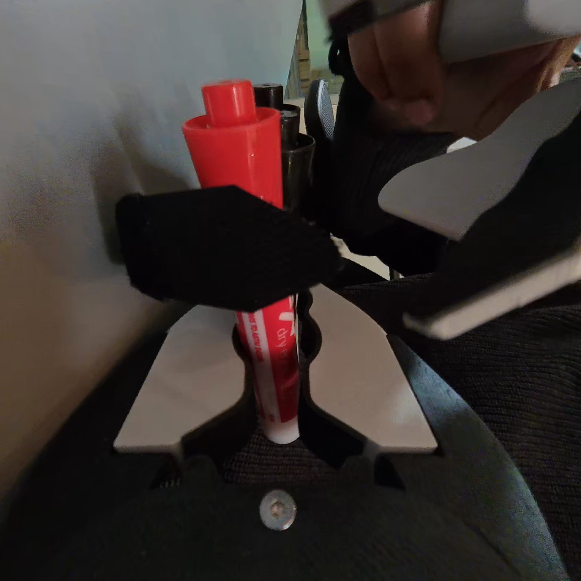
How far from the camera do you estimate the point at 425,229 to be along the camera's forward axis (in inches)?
13.41

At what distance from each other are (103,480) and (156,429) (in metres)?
0.012

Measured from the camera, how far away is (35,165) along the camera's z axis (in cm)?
6.1

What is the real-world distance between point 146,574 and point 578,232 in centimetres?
7.7

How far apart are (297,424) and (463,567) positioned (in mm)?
74

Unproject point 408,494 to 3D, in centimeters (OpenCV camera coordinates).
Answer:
(2.0, 3.5, 5.1)

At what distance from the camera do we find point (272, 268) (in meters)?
0.056

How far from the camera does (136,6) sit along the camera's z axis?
93mm

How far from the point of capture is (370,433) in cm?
6.5

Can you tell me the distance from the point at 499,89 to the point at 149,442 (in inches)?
6.26

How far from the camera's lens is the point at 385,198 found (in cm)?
9.8

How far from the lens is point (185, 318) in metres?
0.099

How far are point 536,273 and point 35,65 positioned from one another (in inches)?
3.85

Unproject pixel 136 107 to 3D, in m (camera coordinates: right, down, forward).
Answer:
(-0.047, -0.055, 0.093)

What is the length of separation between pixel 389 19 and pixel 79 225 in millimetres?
116

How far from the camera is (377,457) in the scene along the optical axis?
0.204 feet

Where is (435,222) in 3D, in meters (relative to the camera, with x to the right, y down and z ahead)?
(0.037, -0.017, 0.079)

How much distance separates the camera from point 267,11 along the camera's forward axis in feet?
0.850
